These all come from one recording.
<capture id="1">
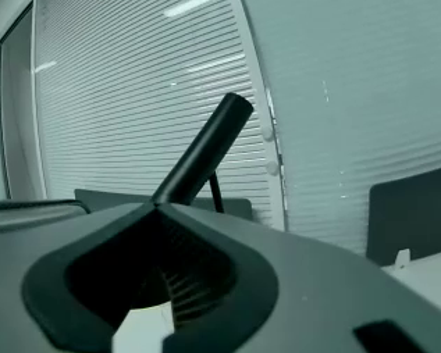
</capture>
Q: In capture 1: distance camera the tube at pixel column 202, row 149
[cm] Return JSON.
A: {"result_cm": 25.5}
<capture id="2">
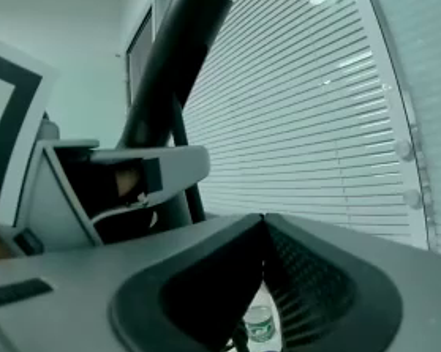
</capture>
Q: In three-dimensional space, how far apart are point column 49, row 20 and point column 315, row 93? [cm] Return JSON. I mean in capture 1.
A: {"result_cm": 141.1}
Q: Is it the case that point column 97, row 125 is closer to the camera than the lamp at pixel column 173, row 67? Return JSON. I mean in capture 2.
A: {"result": false}
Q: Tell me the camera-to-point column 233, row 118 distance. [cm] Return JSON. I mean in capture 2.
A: {"result_cm": 81.4}
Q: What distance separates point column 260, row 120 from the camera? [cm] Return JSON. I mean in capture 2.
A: {"result_cm": 70.3}
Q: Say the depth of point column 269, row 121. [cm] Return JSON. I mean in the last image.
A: {"result_cm": 66.9}
